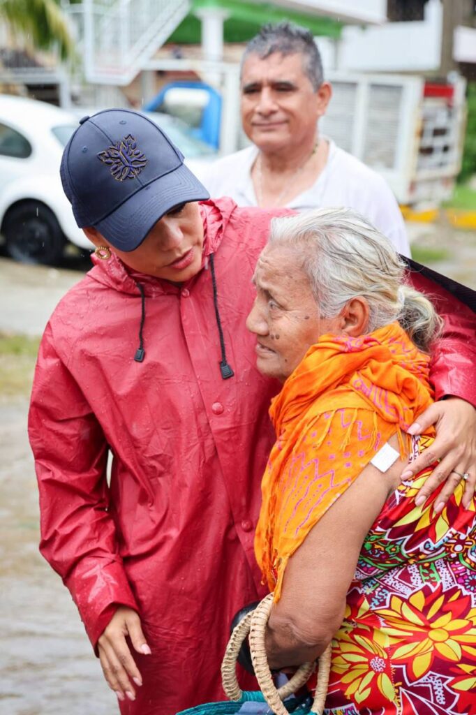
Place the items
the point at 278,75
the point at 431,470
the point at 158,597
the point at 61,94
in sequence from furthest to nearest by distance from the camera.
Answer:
the point at 61,94 → the point at 278,75 → the point at 158,597 → the point at 431,470

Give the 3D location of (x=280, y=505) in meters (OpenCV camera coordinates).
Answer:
(0.09, 0.31, 1.81)

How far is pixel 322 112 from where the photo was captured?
3705 mm

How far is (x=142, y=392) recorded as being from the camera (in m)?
2.11

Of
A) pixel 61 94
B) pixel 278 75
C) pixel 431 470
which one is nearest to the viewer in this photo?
pixel 431 470

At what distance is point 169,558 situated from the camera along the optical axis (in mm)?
2131

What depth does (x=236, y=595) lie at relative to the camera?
2.19 m

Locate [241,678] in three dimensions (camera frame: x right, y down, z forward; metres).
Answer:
(0.01, 0.85, 2.30)

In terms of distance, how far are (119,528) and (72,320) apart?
1.82ft

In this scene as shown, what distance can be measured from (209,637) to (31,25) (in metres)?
12.9

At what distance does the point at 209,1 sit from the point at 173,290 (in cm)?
1883

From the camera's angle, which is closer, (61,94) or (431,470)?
(431,470)

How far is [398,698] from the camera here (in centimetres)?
183

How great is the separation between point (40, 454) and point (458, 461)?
3.33ft

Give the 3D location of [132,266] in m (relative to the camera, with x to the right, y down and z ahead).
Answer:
(-0.25, -0.22, 2.09)

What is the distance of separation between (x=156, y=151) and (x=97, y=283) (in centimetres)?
36

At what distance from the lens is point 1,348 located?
816cm

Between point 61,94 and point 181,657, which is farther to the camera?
point 61,94

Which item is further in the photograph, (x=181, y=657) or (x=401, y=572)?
(x=181, y=657)

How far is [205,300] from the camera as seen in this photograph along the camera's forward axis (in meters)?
2.15

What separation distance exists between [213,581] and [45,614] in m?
2.31

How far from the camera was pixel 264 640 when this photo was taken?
1859 millimetres

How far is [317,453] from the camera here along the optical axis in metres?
1.75
